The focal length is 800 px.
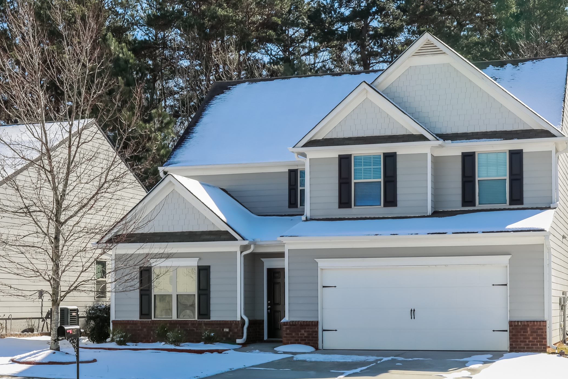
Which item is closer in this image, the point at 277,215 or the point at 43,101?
the point at 43,101

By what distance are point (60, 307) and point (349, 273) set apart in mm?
10105

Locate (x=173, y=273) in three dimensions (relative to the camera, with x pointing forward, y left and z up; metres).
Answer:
(24.29, 3.35, -2.55)

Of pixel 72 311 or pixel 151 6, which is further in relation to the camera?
pixel 151 6

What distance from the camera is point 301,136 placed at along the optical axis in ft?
89.1

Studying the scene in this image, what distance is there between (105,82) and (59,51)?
794 inches

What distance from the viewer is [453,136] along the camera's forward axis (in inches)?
930

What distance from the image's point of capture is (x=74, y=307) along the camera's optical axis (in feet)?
77.4

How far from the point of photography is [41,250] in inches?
969

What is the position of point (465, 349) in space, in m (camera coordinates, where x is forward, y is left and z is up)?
(20.99, -4.82, -4.25)

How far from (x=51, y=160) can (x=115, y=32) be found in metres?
29.6

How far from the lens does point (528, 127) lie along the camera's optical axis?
22.8 m

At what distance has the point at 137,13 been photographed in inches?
1924

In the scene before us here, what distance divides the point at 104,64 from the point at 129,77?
151 cm

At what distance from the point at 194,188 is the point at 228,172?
107 inches

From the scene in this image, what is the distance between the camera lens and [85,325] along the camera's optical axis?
92.9ft

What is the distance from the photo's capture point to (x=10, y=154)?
29.1 meters

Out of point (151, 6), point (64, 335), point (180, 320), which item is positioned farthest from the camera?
point (151, 6)

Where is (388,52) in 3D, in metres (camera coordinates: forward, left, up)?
(48.11, -6.34, 8.32)

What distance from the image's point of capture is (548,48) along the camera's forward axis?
42828mm

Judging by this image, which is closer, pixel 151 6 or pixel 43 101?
pixel 43 101

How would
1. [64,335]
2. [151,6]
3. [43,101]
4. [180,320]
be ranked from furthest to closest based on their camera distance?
1. [151,6]
2. [180,320]
3. [43,101]
4. [64,335]

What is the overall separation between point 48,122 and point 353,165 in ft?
31.4
